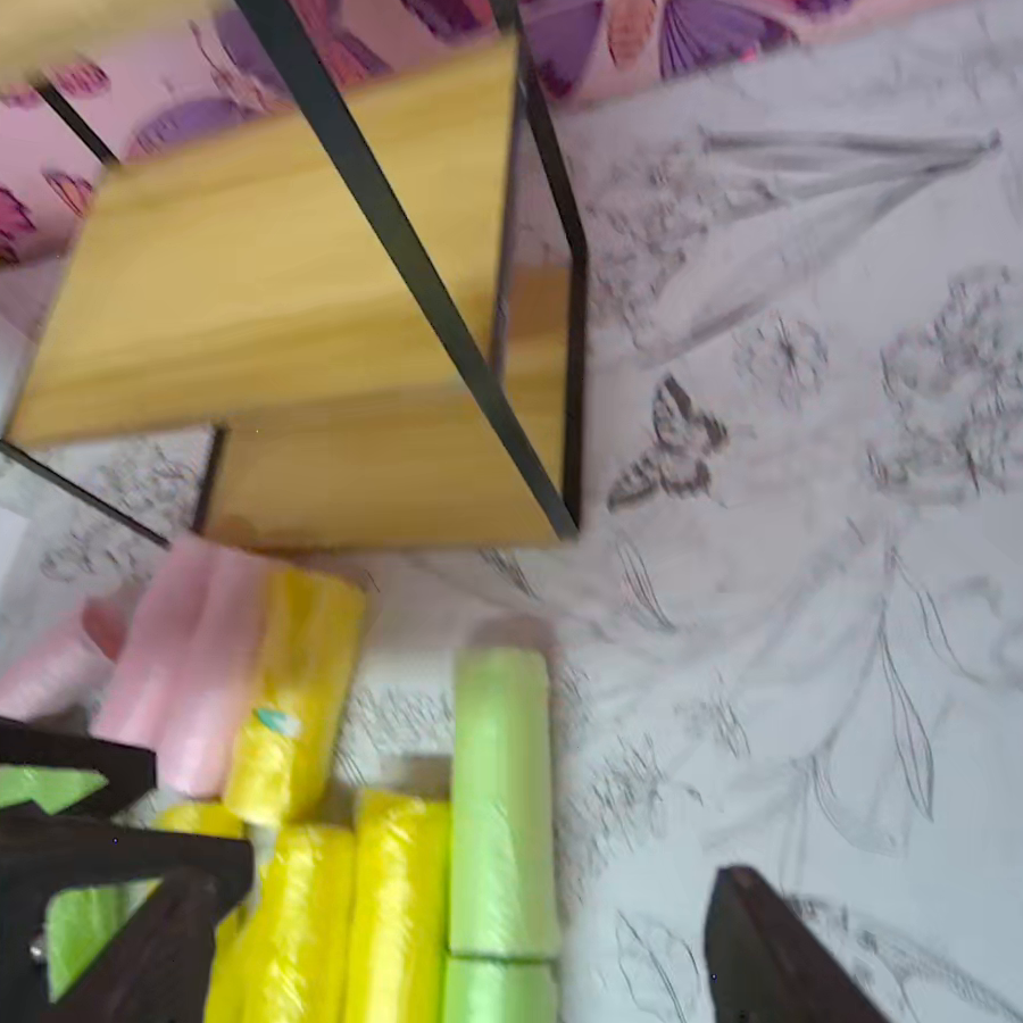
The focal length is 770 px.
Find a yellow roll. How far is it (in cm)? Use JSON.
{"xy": [401, 830], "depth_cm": 38.5}
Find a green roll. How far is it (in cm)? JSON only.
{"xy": [500, 679], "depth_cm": 40.1}
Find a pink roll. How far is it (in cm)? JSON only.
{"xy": [213, 688], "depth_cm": 46.7}
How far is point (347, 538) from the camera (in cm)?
51.4
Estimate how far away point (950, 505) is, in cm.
39.3
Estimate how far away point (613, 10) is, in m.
0.58
